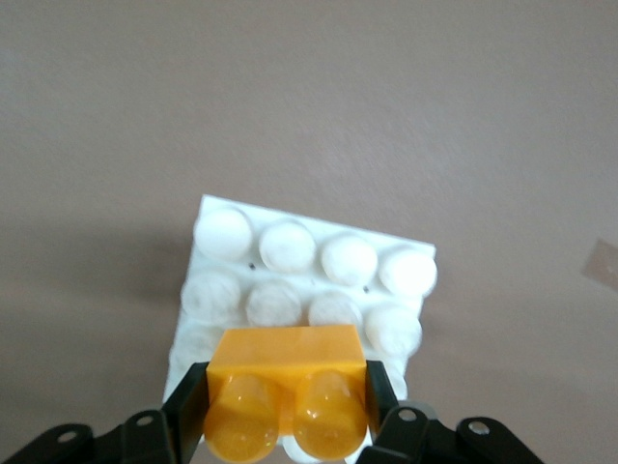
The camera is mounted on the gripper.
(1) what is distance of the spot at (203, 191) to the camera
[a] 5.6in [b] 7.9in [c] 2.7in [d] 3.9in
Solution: b
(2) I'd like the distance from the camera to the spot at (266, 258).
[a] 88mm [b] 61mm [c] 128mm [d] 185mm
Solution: d
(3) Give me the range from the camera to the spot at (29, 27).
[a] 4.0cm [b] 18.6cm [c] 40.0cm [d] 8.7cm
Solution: b
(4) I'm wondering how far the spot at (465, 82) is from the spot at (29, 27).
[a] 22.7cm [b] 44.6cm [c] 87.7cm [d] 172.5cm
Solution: a
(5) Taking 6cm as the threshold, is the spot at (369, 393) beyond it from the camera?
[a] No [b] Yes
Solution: b
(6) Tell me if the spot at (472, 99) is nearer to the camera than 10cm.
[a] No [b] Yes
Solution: a
